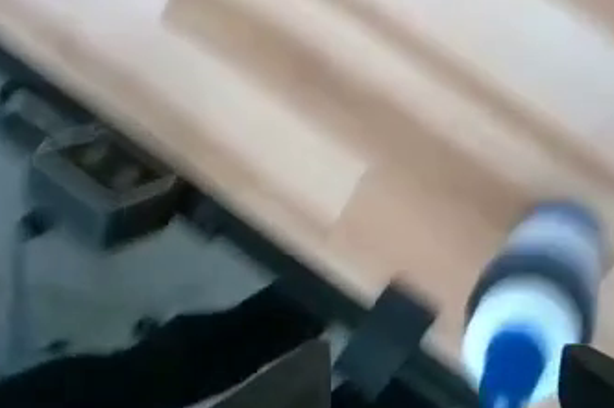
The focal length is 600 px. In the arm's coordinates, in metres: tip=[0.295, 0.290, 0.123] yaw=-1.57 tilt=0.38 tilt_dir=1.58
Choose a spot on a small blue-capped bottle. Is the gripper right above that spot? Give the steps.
Small blue-capped bottle: at (528, 307)
Spot straight below the gripper: (519, 254)
Offset right in the image ~ 0.007 m
Offset up in the image ~ -0.006 m
Image right, in the arm's axes = (cos(yaw), sin(yaw)) = (cos(-1.57), sin(-1.57)) = (0.001, -1.000)
Image up, in the arm's axes = (-sin(yaw), cos(yaw)) = (1.000, 0.001)
Move = offset right * image right + offset up * image up = 0.007 * (0.001, -1.000) + (-0.006) * (1.000, 0.001) = (-0.006, -0.007) m
Target = tip + move = (0.295, 0.290) + (-0.006, -0.007) = (0.289, 0.283) m
Distance to move = sqrt((-0.006)**2 + (-0.007)**2) = 0.009 m
Lined up (within 0.02 m)? 0.009 < 0.02, so yes
